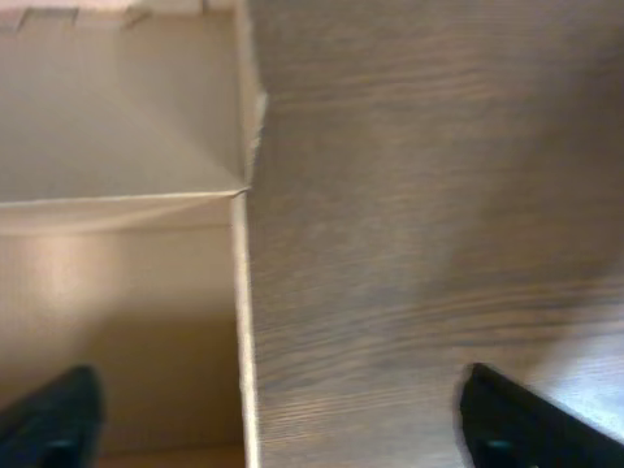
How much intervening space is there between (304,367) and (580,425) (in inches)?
8.06

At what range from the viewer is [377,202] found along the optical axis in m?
0.27

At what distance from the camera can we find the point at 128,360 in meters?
0.24

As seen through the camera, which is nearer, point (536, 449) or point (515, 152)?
point (536, 449)

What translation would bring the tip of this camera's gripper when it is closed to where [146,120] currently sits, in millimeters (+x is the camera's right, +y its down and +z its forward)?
(-64, -82, 80)

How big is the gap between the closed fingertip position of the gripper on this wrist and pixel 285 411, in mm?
178

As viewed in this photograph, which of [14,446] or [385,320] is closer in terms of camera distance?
[14,446]

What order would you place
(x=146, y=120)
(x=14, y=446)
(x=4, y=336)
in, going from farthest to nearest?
(x=4, y=336) > (x=146, y=120) > (x=14, y=446)

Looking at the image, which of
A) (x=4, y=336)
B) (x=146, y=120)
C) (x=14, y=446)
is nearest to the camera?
(x=14, y=446)

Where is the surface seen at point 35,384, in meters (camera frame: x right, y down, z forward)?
(-0.161, 0.087, 0.234)

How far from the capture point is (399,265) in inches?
10.75

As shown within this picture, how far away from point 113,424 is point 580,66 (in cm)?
38.3

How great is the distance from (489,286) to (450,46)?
162mm

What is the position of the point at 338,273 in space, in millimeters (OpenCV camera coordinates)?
(16, 25, 266)

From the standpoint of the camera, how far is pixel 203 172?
16.3 cm

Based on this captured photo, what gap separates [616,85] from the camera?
0.30 metres

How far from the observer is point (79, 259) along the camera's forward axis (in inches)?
9.57

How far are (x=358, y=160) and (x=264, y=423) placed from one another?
0.17 m

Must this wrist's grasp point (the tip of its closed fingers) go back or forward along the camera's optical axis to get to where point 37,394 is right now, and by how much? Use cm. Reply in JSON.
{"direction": "back", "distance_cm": 2.2}

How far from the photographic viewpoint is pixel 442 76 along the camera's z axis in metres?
0.29

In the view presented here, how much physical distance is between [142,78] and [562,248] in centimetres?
27.6

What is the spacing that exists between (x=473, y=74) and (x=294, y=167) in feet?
0.45

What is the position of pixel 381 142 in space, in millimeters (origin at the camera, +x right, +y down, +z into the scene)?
(45, -59, 277)

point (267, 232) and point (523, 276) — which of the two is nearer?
point (267, 232)

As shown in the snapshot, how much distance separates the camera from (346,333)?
0.27 metres

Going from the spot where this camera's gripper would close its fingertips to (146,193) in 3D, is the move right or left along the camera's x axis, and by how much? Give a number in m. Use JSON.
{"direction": "left", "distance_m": 0.056}

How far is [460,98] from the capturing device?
287 millimetres
